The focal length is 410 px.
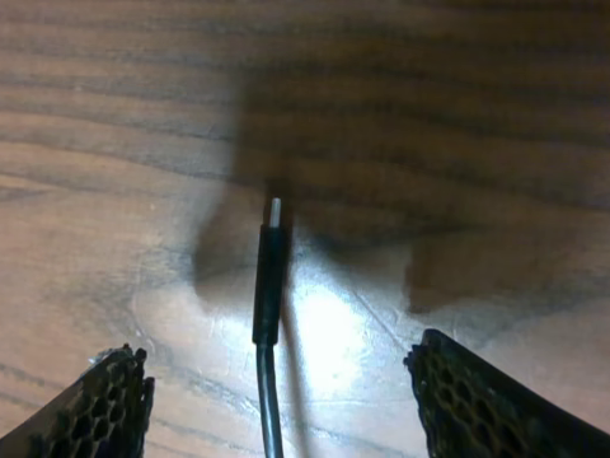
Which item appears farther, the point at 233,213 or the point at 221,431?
the point at 221,431

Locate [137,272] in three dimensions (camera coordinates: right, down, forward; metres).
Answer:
(-0.049, 0.013, 0.117)

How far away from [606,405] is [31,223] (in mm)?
163

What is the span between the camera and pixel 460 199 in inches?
3.85

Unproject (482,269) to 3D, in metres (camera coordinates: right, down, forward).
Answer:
(0.042, 0.009, 0.102)

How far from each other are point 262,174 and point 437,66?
1.80 inches

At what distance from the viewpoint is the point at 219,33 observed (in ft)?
0.306

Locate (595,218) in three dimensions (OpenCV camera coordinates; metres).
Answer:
(0.062, -0.002, 0.095)

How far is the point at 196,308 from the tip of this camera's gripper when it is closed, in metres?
0.034

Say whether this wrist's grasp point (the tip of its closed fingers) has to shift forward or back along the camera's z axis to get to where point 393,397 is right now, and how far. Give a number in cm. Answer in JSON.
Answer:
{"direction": "forward", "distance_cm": 2.3}

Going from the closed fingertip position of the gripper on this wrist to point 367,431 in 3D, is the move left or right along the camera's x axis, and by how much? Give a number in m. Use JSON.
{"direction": "right", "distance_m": 0.028}

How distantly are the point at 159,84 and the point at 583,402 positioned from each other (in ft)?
0.432

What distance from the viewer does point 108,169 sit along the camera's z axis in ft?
0.354

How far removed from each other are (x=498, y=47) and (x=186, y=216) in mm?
82

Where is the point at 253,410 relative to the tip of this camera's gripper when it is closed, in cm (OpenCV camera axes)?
(-0.6, 2.1, 3.2)

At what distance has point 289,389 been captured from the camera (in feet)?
0.399

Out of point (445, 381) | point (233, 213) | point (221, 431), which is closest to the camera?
point (445, 381)

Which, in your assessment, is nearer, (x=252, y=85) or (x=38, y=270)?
(x=252, y=85)

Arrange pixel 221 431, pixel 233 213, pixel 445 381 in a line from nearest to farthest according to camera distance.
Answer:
pixel 445 381, pixel 233 213, pixel 221 431

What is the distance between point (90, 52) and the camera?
9.9 centimetres

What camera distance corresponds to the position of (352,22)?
8.9 cm

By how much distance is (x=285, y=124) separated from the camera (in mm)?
98

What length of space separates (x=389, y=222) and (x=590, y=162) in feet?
0.139

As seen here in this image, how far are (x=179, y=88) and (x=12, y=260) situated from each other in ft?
0.266

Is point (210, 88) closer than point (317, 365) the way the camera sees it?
Yes

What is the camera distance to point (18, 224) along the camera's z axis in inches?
4.65

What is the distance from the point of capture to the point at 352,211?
102mm
